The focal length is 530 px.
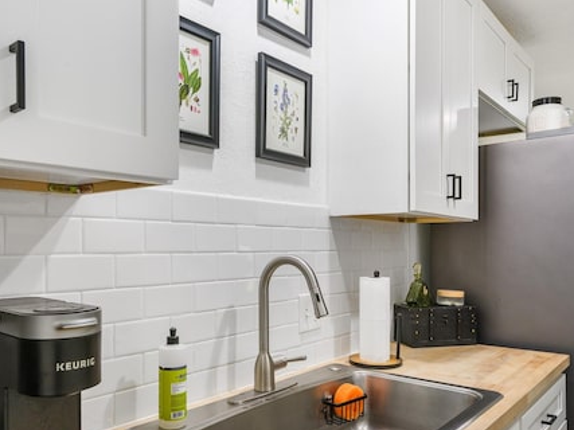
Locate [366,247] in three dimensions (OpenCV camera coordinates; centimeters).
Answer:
(32, 14, 215)

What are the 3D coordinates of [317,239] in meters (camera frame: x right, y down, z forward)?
(0.11, 0.09, 1.88)

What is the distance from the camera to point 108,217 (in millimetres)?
1211

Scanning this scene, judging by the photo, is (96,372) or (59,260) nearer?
(96,372)

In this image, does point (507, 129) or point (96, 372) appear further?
point (507, 129)

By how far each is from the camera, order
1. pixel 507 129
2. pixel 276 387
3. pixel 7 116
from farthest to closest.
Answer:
pixel 507 129
pixel 276 387
pixel 7 116

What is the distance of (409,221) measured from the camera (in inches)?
91.5

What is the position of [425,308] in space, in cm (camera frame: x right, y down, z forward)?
(59, 40, 224)

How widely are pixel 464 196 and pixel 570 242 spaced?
1.58ft

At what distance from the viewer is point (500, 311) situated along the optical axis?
2.33 metres

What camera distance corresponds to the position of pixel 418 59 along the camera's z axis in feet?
5.94

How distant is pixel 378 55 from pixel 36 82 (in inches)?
52.1

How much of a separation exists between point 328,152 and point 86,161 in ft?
4.05

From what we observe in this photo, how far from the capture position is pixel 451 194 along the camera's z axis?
2.04 m

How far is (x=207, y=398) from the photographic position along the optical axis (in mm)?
1425

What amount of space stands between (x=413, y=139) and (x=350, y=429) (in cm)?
97

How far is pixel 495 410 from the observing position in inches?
53.8

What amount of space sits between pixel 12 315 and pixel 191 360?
2.21 feet

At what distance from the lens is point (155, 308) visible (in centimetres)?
130

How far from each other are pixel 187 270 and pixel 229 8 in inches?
30.8

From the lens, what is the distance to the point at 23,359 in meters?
0.77

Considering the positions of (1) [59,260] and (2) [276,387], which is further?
(2) [276,387]

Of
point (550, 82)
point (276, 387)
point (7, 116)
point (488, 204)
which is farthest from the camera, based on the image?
point (550, 82)
